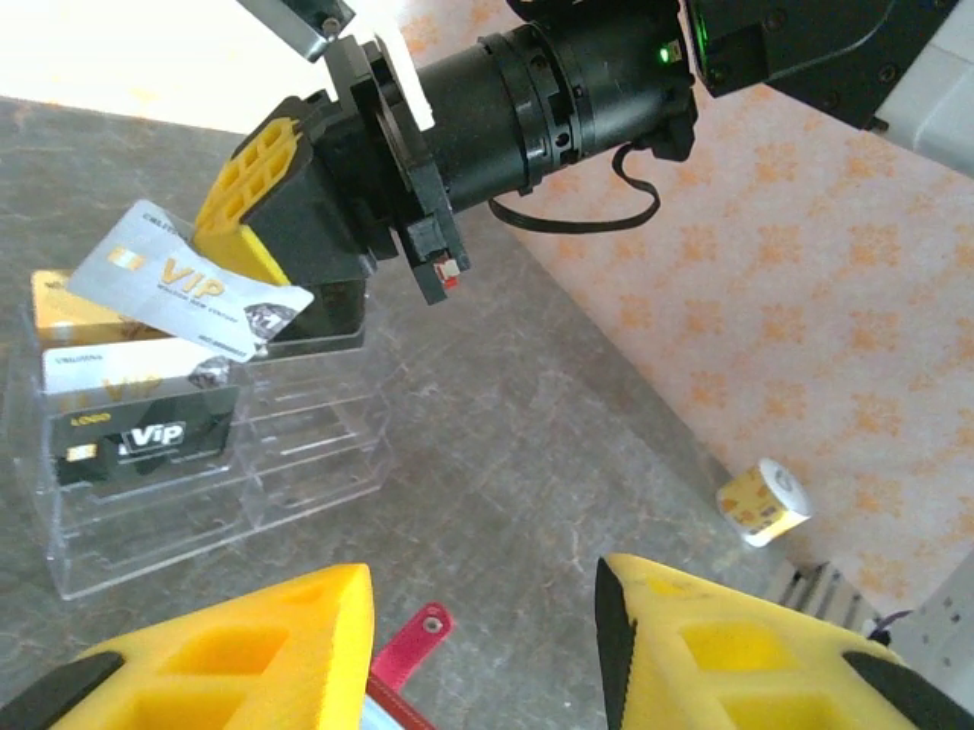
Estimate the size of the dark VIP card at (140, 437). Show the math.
Real size: about 8.6 cm
Endpoints: (52, 451), (229, 425)
Apparent size = sqrt((229 - 52)^2 + (451 - 425)^2) = 179 px
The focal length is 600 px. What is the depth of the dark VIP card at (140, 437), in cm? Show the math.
Distance = focal length * real size / apparent size = 600 * 8.6 / 179 = 28.8 cm
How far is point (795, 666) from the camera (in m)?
0.061
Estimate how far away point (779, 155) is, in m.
0.684
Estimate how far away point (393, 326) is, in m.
0.566
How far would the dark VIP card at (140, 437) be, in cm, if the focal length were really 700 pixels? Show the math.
Distance = focal length * real size / apparent size = 700 * 8.6 / 179 = 33.6 cm
